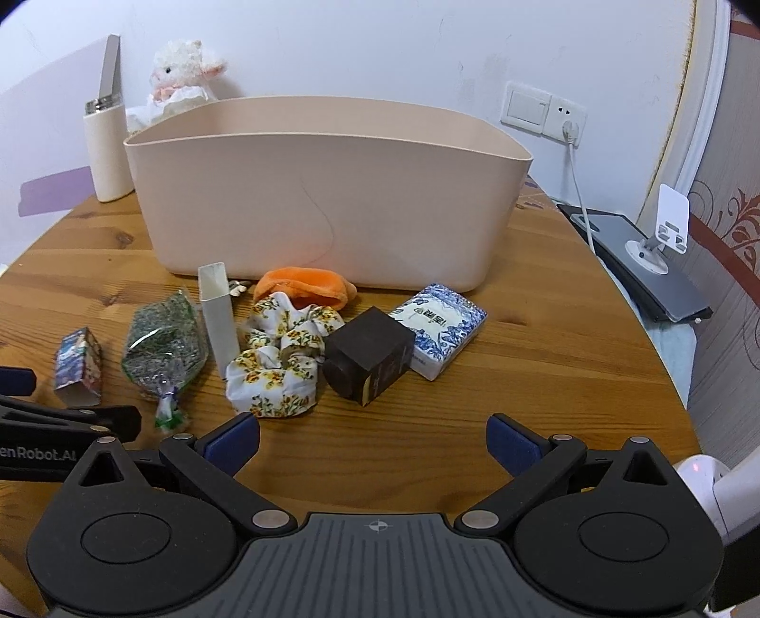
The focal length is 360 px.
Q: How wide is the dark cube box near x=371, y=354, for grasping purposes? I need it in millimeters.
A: Around 52 millimeters, I'd say.
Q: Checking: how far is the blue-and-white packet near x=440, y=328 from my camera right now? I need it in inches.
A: The camera is 8.3 inches from the blue-and-white packet near x=440, y=328.
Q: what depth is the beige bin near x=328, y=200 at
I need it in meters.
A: It's about 0.204 meters away.
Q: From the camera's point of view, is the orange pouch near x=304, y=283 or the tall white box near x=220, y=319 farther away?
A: The orange pouch is further.
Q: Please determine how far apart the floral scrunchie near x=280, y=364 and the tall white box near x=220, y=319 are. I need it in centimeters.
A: Approximately 4.1 centimeters.
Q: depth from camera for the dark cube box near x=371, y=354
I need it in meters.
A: 0.179 meters, roughly.
